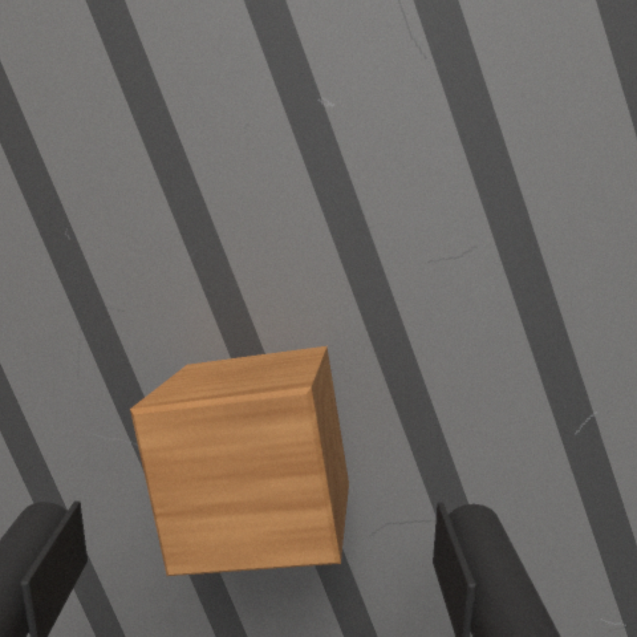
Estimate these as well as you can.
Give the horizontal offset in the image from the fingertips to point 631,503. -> 9.7cm to the right
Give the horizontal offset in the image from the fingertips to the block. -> 0.2cm to the left
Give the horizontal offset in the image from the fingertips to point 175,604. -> 2.9cm to the left
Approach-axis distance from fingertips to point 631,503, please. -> 2.3cm
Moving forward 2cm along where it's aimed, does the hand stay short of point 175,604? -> yes
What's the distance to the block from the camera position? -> 12.1cm
